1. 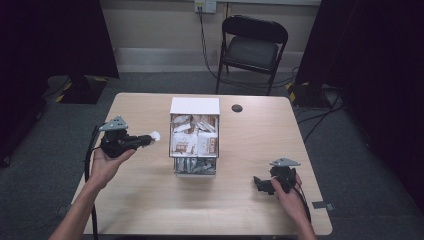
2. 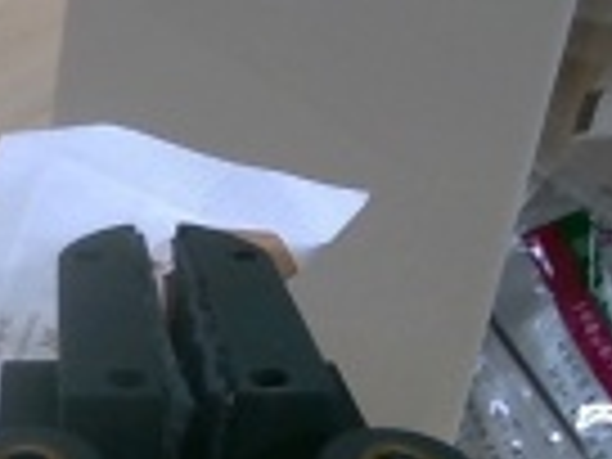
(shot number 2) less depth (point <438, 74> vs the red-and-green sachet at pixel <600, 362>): point <438, 74>
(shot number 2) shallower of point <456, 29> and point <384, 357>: point <456, 29>
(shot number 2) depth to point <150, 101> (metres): 0.195
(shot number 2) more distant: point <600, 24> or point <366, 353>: point <366, 353>
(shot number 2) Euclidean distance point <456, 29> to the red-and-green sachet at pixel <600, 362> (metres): 0.089
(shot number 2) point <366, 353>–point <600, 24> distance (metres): 0.075
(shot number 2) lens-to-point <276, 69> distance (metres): 0.174
